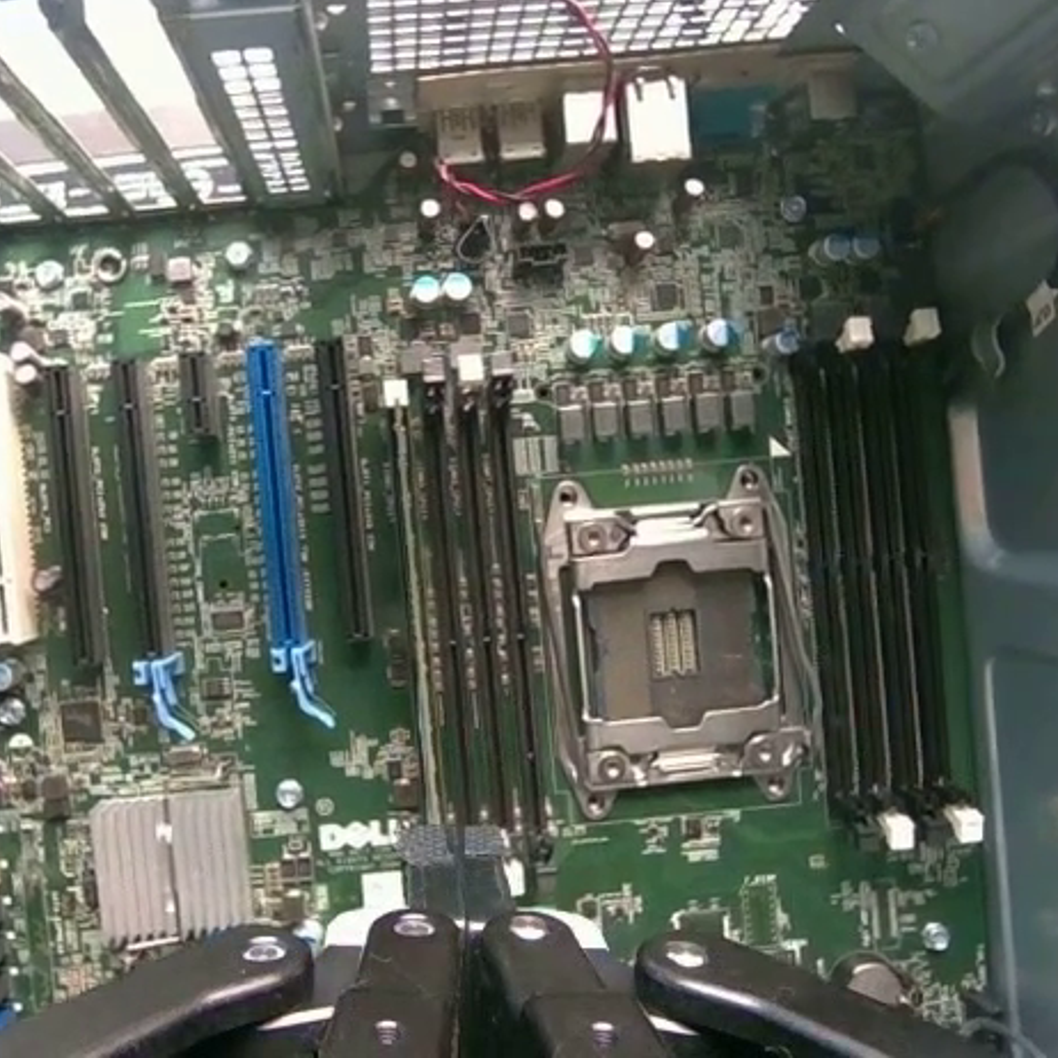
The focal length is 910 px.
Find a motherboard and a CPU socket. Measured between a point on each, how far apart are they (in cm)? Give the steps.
Motherboard: at (346, 530), depth: about 26.8 cm
CPU socket: at (667, 610), depth: about 27.5 cm
Offset across the image: about 10.0 cm
Depth offset = 27.5 - 26.8 = 0.7 cm
Distance = sqrt(offset across the image^2 + depth offset^2) = sqrt(10.0^2 + 0.7^2) = 10.0 cm
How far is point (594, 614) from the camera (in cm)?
27.5
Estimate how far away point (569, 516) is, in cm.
27.6
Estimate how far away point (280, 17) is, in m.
0.170
